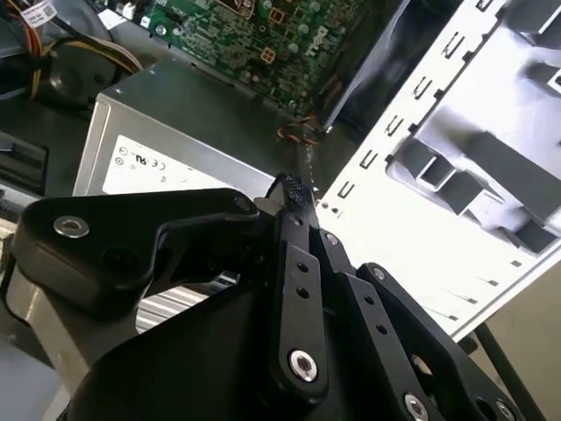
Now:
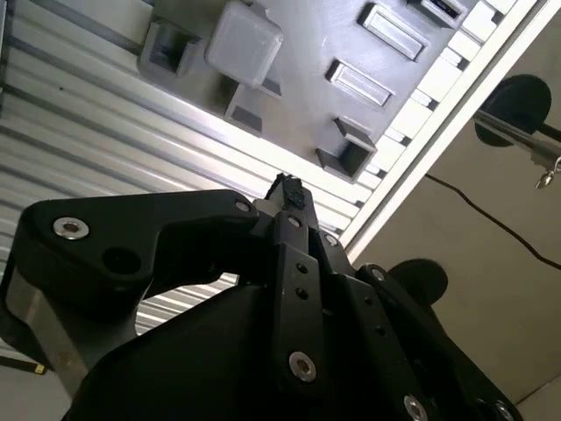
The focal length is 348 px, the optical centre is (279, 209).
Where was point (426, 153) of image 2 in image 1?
out of view
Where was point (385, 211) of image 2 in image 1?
[538, 270]
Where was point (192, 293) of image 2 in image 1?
hidden
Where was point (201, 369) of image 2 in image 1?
on the gripper
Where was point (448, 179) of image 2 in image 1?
hidden
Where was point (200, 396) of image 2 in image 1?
on the gripper
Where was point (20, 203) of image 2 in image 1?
hidden
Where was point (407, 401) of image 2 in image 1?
on the gripper
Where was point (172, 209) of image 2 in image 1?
on the gripper
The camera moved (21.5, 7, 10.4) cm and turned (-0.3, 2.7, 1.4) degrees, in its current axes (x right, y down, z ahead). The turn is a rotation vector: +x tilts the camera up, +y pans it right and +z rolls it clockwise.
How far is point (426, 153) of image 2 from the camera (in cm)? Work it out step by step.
Match in image 1: out of view, so can't triangulate
Depth ≈ 34.1 cm
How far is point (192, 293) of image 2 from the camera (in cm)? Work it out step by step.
Match in image 1: hidden, so can't triangulate
Depth ≈ 42.1 cm
